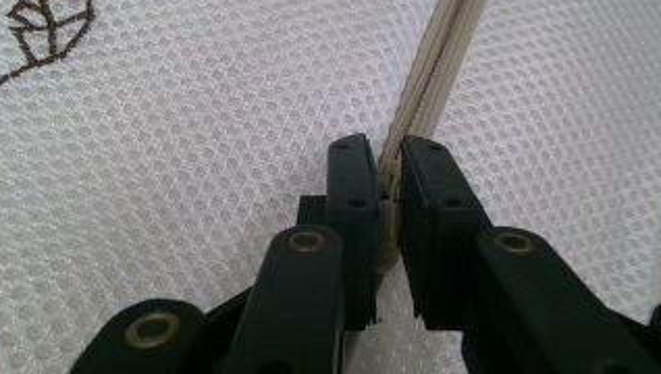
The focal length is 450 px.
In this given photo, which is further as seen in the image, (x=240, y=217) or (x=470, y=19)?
(x=470, y=19)

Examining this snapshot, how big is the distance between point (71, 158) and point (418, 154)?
0.086 metres

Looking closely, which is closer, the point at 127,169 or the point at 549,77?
the point at 127,169

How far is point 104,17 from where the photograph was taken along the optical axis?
0.125 metres

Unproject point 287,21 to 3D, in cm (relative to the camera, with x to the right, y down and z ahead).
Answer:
(-1.2, -4.9, 13.2)

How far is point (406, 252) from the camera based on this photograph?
9.3 cm

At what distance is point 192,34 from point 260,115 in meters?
0.031

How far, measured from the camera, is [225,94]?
0.125m

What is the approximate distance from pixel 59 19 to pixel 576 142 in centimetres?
15.3

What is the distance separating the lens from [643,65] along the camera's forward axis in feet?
0.479

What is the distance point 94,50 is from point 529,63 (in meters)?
0.128

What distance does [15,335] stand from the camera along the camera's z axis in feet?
0.349

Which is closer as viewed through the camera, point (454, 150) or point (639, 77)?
point (454, 150)

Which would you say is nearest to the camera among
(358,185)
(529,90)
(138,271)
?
(358,185)

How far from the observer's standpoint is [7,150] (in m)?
0.114

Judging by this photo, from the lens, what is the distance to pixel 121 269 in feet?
0.365

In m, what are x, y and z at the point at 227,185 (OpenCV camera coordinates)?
(-0.027, 0.000, 0.120)

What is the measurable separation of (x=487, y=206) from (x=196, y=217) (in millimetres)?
75

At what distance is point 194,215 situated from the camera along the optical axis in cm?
11.7

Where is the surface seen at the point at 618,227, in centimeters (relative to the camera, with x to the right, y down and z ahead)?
(8.7, 1.2, 13.1)

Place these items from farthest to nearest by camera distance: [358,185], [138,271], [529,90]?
[529,90] > [138,271] > [358,185]

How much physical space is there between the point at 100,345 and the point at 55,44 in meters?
0.096

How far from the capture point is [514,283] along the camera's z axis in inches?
2.47
